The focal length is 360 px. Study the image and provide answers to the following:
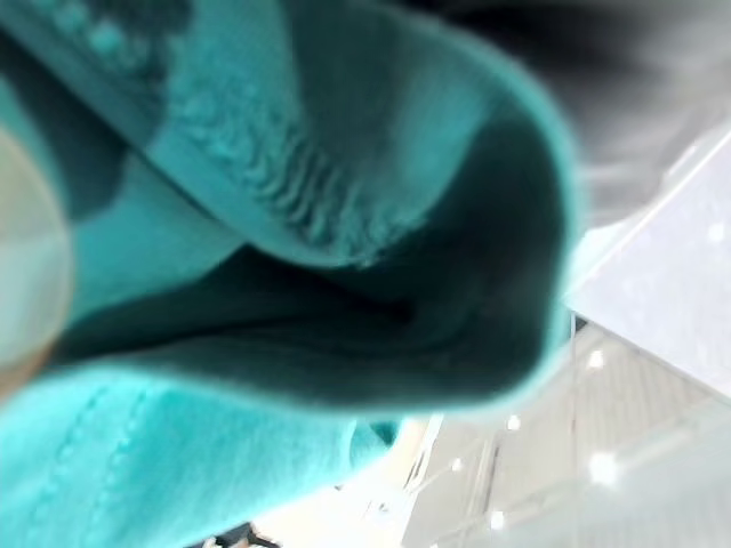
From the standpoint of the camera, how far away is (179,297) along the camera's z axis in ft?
0.21

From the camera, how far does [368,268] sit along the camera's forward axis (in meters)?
0.07

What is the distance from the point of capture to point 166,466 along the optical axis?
0.08m

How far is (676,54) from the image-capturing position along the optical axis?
0.288 ft

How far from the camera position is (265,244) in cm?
6.4

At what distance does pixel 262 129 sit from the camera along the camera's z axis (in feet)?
0.20

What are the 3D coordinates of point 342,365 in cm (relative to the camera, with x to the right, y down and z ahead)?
(-0.6, 1.3, 6.7)

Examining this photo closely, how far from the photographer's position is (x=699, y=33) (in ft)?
0.27

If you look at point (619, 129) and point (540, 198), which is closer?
point (540, 198)

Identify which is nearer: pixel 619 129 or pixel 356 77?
pixel 356 77

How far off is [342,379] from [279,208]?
0.03 meters

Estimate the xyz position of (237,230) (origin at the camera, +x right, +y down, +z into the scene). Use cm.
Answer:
(-2.4, -1.2, 6.3)

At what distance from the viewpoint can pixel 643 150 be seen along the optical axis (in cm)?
12.8

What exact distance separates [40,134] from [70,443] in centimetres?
5.2

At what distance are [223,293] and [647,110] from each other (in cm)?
13.8

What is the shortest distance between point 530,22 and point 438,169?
0.135ft

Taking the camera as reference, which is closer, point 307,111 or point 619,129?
point 307,111

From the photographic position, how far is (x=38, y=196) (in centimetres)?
5.3

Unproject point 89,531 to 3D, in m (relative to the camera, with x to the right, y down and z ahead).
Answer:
(-0.055, 0.046, 0.069)
